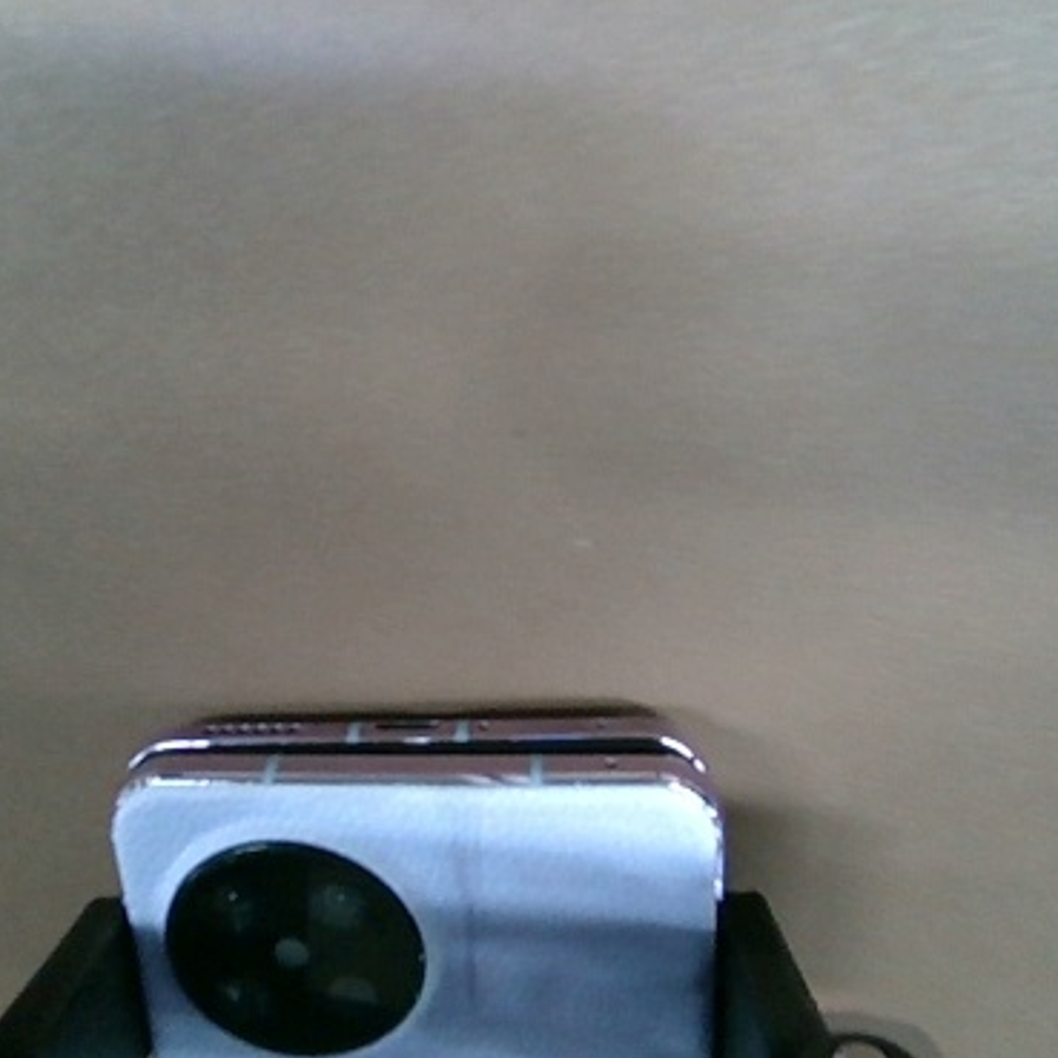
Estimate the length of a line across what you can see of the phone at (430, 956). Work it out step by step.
Physical size ≈ 7.0 cm
Opposite edges: (139, 956), (712, 956)
Apparent size = 712 - 139 = 573 px
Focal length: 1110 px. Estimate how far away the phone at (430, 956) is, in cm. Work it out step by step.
Distance from the camera = focal length · physical size / apparent size = 1110 · 7.0 / 573 = 13.6 cm
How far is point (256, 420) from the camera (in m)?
0.132
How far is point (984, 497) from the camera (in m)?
0.130
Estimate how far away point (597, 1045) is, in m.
0.136
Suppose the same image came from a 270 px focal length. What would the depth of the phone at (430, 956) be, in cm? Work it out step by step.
Distance from the camera = focal length · physical size / apparent size = 270 · 7.0 / 573 = 3.3 cm
